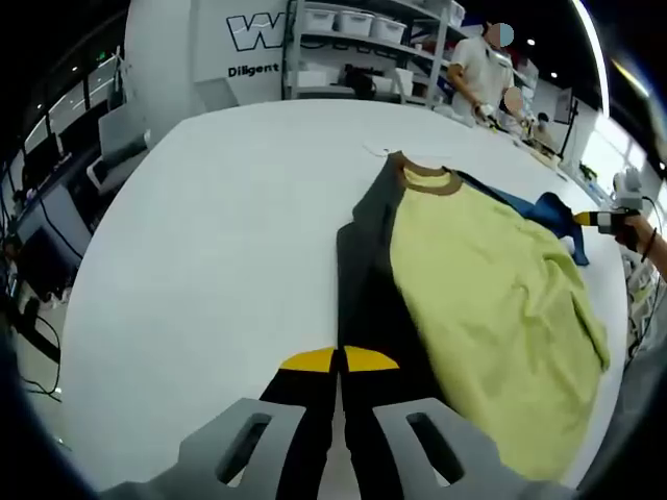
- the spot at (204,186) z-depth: 24.0 centimetres.
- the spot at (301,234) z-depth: 19.3 centimetres.
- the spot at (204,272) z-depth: 15.5 centimetres.
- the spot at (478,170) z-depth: 36.8 centimetres.
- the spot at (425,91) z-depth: 198.9 centimetres.
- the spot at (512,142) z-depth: 90.9 centimetres.
